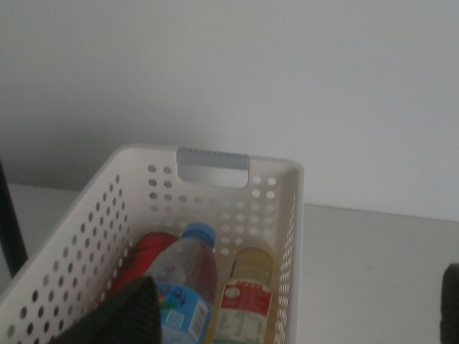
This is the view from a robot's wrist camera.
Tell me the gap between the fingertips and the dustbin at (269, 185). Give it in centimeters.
35.7 cm

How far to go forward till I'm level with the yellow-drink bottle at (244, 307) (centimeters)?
23.1 cm

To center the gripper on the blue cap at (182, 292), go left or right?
left

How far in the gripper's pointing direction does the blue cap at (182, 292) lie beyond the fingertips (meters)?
0.204 m

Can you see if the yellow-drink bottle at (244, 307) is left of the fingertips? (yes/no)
yes

